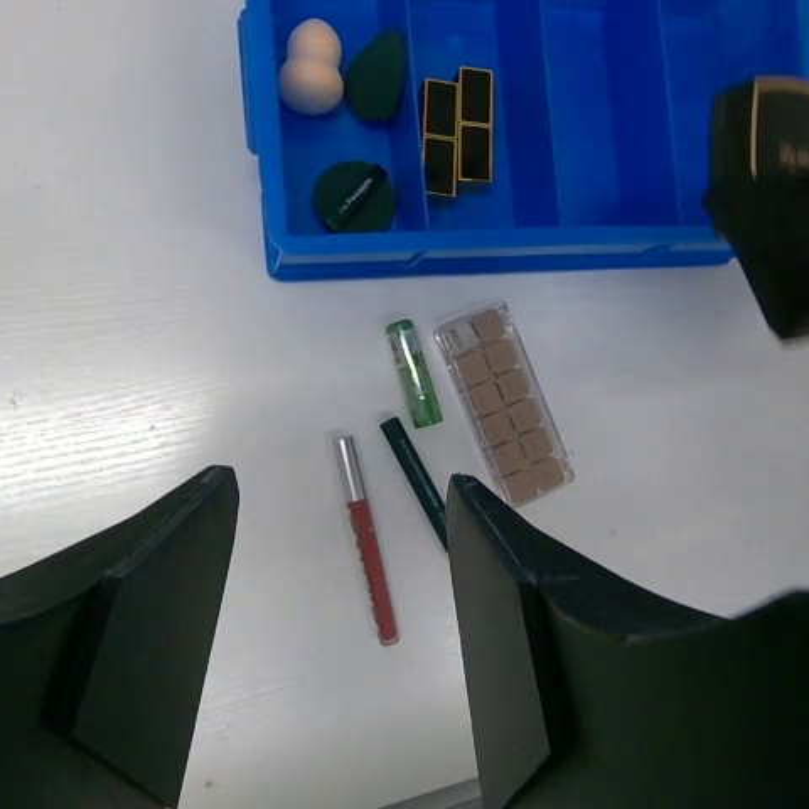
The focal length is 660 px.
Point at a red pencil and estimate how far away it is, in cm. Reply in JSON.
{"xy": [361, 521], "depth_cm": 40.6}
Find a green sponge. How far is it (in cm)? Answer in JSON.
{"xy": [376, 71], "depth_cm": 39.8}
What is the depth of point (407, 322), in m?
0.42
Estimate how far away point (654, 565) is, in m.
0.46
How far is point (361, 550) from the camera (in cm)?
40.8
